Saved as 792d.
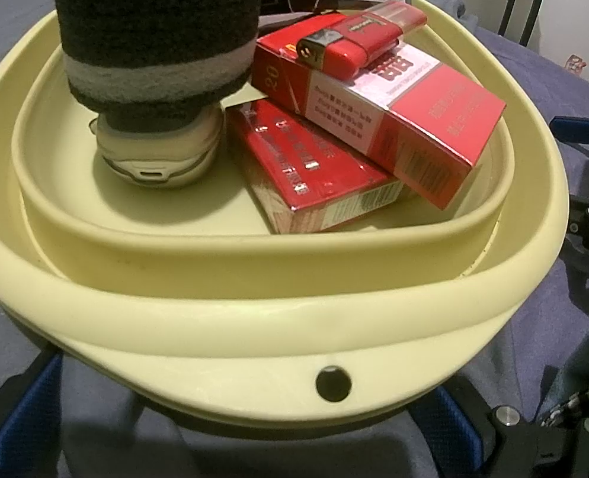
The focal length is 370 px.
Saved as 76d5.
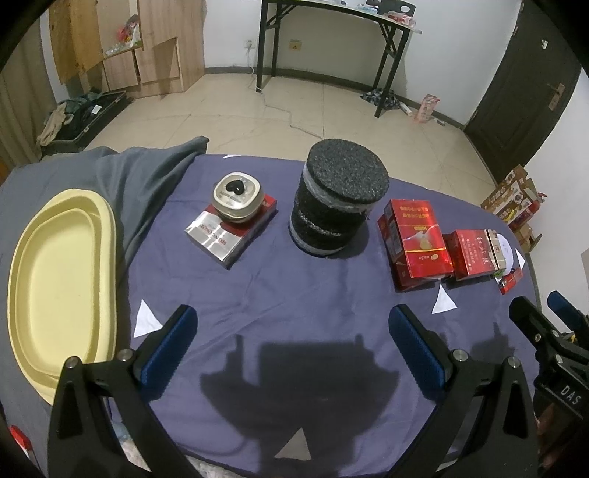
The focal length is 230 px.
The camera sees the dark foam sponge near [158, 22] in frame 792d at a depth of 0.075 m.
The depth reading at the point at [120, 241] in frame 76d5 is 0.207 m.
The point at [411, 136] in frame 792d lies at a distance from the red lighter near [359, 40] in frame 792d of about 0.036 m.
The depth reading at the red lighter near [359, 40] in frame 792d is 0.106 m.
